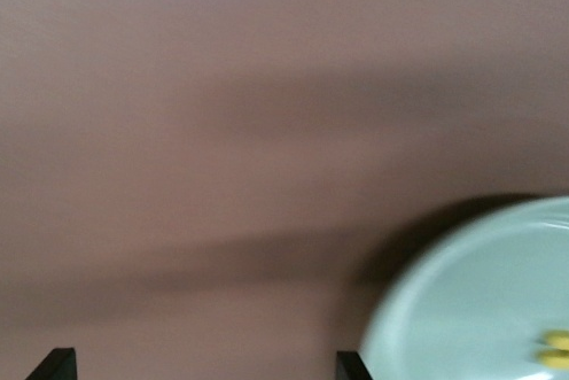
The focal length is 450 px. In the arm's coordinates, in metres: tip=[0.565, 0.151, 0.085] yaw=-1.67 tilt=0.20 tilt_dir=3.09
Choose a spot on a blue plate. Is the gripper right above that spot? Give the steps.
Blue plate: pixel (451, 347)
Spot straight below the gripper: (216, 256)
Error right in the image ≈ 0.140 m
Error up in the image ≈ -0.062 m
Image right, in the arm's axes = (cos(yaw), sin(yaw)) = (cos(-1.67), sin(-1.67)) = (-0.099, -0.995)
Image up, in the arm's axes = (-sin(yaw), cos(yaw)) = (0.995, -0.099)
Move = error right × image right + error up × image up = 0.140 × (-0.099, -0.995) + (-0.062) × (0.995, -0.099) = (-0.076, -0.133) m
Goal = tip + move = (0.565, 0.151) + (-0.076, -0.133) = (0.489, 0.018) m
Length of the move = √((-0.076)² + (-0.133)²) = 0.153 m
Lined up (within 0.02 m)? 0.153 ≥ 0.02, so no
